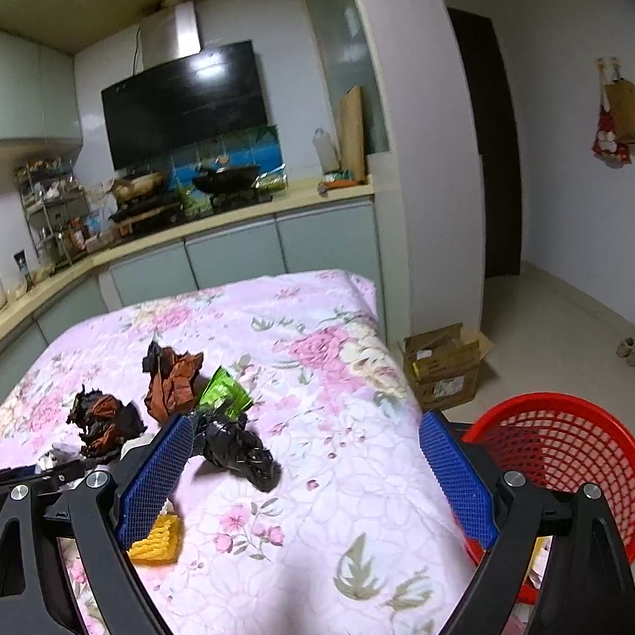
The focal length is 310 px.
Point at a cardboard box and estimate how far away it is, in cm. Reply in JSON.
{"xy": [446, 365], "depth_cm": 98.2}
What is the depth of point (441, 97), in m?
0.693
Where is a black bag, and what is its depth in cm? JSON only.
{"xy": [233, 446], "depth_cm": 20.8}
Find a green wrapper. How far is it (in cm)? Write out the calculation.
Position in the image: (226, 393)
Opposite edges: (206, 384), (246, 411)
Apparent size = √((246 - 206)² + (411 - 384)²) = 48 px
True size ≈ 4.7 cm
Distance from the camera = focal length · true size / apparent size = 310 · 4.7 / 48 = 30.4 cm
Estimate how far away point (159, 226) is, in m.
1.176
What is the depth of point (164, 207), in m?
1.174
